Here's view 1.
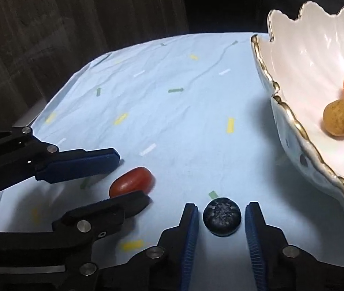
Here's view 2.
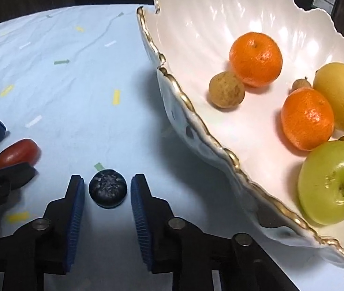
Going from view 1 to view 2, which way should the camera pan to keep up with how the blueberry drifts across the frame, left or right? left
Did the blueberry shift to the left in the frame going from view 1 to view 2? yes
